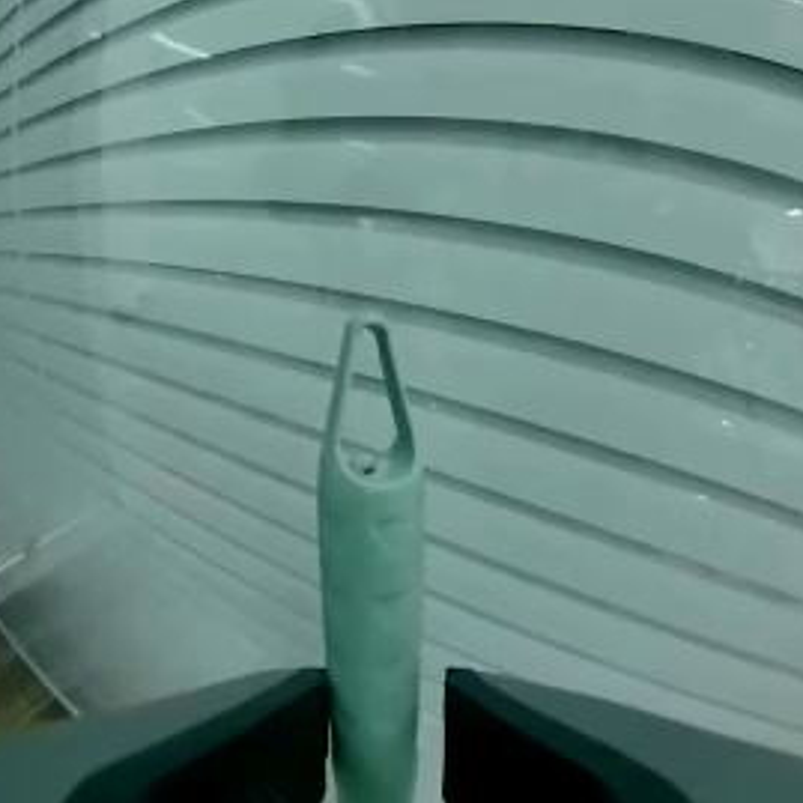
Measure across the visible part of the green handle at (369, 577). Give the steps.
True span ≈ 2.1 cm
Opposite edges: (323, 577), (422, 577)
Apparent span = 422 − 323 = 99 px
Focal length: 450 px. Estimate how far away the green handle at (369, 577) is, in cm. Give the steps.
Depth = focal length × true span / apparent span = 450 × 2.1 / 99 = 9.5 cm
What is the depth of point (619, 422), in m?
0.10
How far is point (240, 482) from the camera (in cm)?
16.3
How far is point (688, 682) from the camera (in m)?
0.11
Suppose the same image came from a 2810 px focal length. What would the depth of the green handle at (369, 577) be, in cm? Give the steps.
Depth = focal length × true span / apparent span = 2810 × 2.1 / 99 = 59.6 cm
